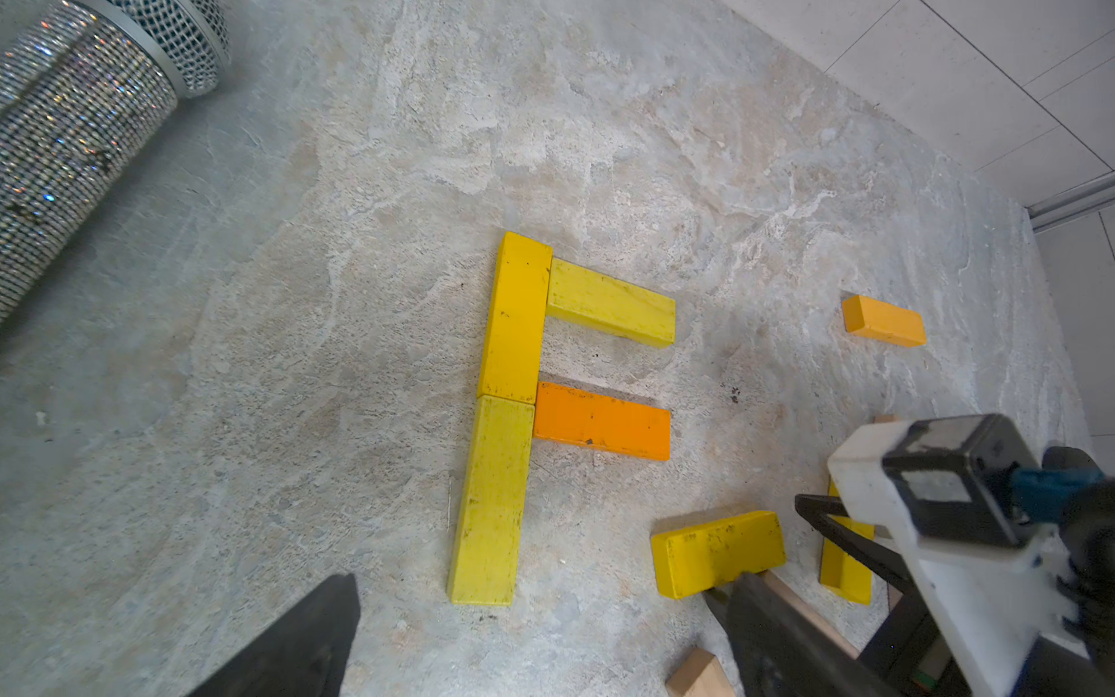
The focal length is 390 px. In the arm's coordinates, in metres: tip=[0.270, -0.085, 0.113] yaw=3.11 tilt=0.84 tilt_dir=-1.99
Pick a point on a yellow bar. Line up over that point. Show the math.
Yellow bar: at (493, 497)
Going straight down, the gripper lands at: (466, 544)
Gap right in the image ≈ 0.011 m
Gap up in the image ≈ 0.018 m
Image right, in the arm's axes = (cos(yaw), sin(yaw)) = (cos(3.11), sin(3.11)) = (-1.000, 0.032)
Image up, in the arm's axes = (-sin(yaw), cos(yaw)) = (-0.032, -1.000)
Move = gap right × image right + gap up × image up = 0.011 × (-1.000, 0.032) + 0.018 × (-0.032, -1.000) = (-0.012, -0.018) m
Target = tip + move = (0.270, -0.085) + (-0.012, -0.018) = (0.258, -0.103) m
Length of the move = √((-0.012)² + (-0.018)²) = 0.022 m
Lined up to begin with (within 0.02 m)? 0.022 ≥ 0.02, so no
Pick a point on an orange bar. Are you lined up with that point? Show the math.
Orange bar: at (586, 419)
Going straight down, the gripper lands at: (466, 544)
Gap right in the image ≈ 0.060 m
Gap up in the image ≈ 0.055 m
Image right, in the arm's axes = (cos(yaw), sin(yaw)) = (cos(3.11), sin(3.11)) = (-1.000, 0.032)
Image up, in the arm's axes = (-sin(yaw), cos(yaw)) = (-0.032, -1.000)
Move = gap right × image right + gap up × image up = 0.060 × (-1.000, 0.032) + 0.055 × (-0.032, -1.000) = (-0.062, -0.053) m
Target = tip + move = (0.270, -0.085) + (-0.062, -0.053) = (0.208, -0.138) m
Length of the move = √((-0.062)² + (-0.053)²) = 0.082 m
Lined up (within 0.02 m)? 0.082 ≥ 0.02, so no
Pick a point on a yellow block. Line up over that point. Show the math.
Yellow block: at (594, 301)
Going straight down, the gripper lands at: (466, 544)
Gap right in the image ≈ 0.067 m
Gap up in the image ≈ 0.120 m
Image right, in the arm's axes = (cos(yaw), sin(yaw)) = (cos(3.11), sin(3.11)) = (-1.000, 0.032)
Image up, in the arm's axes = (-sin(yaw), cos(yaw)) = (-0.032, -1.000)
Move = gap right × image right + gap up × image up = 0.067 × (-1.000, 0.032) + 0.120 × (-0.032, -1.000) = (-0.071, -0.118) m
Target = tip + move = (0.270, -0.085) + (-0.071, -0.118) = (0.199, -0.203) m
Length of the move = √((-0.071)² + (-0.118)²) = 0.138 m
Lined up to begin with (within 0.02 m)? 0.138 ≥ 0.02, so no
